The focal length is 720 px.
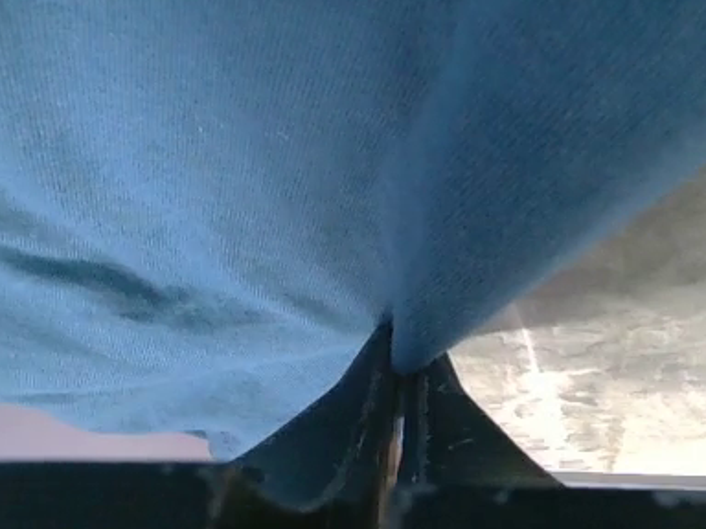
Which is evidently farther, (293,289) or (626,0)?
(293,289)

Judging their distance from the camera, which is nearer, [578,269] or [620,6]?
[620,6]

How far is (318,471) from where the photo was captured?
3.04 inches

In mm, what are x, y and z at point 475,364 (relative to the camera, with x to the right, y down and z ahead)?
(27, 22, 157)

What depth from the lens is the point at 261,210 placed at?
0.112m

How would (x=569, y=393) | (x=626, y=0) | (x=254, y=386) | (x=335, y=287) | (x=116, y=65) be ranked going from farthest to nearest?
(x=254, y=386) → (x=569, y=393) → (x=335, y=287) → (x=116, y=65) → (x=626, y=0)

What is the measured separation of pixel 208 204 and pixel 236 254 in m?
0.012

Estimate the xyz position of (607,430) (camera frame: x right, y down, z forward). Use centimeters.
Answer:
(6.3, 4.1, 17.3)

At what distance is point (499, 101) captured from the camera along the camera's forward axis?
0.079 metres

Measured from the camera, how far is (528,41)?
7.1cm

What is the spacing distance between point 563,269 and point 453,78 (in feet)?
0.150

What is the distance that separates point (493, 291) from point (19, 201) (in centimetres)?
7.9

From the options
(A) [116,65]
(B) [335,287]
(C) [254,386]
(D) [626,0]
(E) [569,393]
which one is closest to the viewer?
(D) [626,0]

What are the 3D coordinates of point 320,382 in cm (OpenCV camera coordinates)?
(-0.7, 2.7, 16.9)

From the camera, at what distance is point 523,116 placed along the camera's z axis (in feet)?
0.257

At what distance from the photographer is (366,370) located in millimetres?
116

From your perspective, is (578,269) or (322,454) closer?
(322,454)

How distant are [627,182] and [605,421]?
10.0 cm

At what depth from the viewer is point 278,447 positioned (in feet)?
0.284

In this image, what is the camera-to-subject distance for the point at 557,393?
16.0cm

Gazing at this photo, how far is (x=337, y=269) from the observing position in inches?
4.84

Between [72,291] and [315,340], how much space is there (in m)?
0.048

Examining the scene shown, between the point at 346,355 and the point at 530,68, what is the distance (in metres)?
0.088
